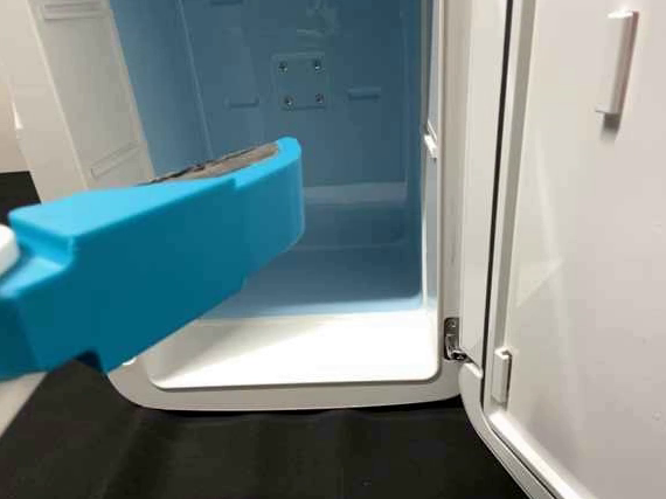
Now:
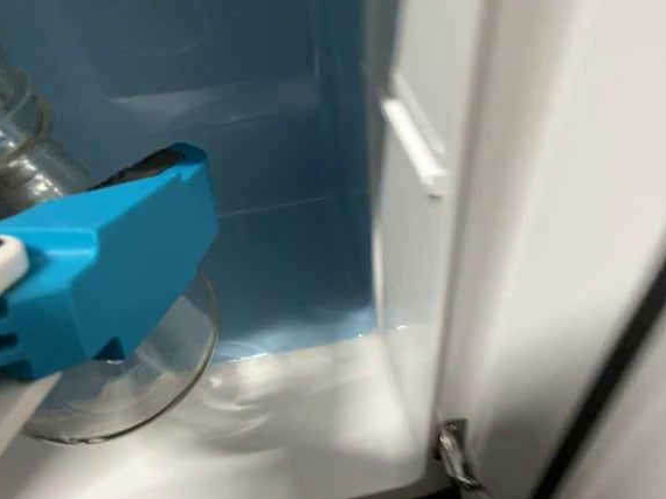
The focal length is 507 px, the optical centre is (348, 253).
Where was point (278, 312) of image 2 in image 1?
[362, 295]
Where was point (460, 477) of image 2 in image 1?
[454, 356]
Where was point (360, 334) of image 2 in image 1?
[412, 308]
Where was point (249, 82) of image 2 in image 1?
[367, 164]
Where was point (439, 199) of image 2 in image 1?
[436, 158]
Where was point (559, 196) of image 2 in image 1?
[474, 144]
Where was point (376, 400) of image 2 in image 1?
[415, 341]
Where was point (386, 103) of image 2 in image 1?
[426, 135]
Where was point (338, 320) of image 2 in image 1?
[399, 302]
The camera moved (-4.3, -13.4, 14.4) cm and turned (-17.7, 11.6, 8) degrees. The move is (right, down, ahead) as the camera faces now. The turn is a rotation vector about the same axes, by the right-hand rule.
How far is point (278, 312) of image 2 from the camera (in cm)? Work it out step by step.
Same point in image 1: (362, 295)
Lens distortion: small
With the camera's turn undone = (362, 295) rotated by (17.7, -11.6, -8) degrees = (252, 141)
Shift in y = 141 - 312 = -171 px
Pixels from centre = 141 - 253 = -112 px
Depth = (focal length · move down - pixels from centre · move ahead) / shift = (507 · (-13.4) - (-112) · 14.4) / (-171) = (-6793.8 - (-1612.8)) / (-171) = -5181 / (-171) = 30.3 cm
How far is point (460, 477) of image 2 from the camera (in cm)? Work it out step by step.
Same point in image 1: (454, 356)
Lens distortion: small
With the camera's turn undone = (454, 356) rotated by (17.7, -11.6, -8) degrees = (351, 189)
Shift in y = 189 - 477 = -288 px
Pixels from centre = 189 - 253 = -64 px
Depth = (focal length · move down - pixels from centre · move ahead) / shift = (507 · (-13.4) - (-64) · 14.4) / (-288) = (-6793.8 - (-921.6)) / (-288) = -5872.2 / (-288) = 20.4 cm
